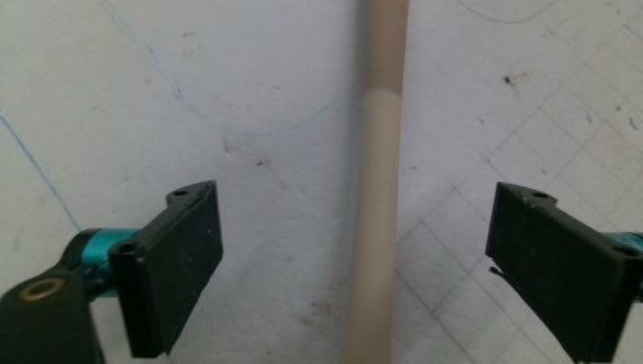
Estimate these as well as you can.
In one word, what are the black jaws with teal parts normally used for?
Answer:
Gripping
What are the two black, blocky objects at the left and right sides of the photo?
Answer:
They are the fingers of a gripper.
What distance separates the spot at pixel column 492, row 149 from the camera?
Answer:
About 131 millimetres.
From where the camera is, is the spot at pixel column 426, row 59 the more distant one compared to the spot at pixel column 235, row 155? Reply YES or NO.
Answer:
YES.
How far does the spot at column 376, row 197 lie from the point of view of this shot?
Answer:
About 115 millimetres.
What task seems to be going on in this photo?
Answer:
The open gripper seems to be lined up to grasp a long, beige rod.
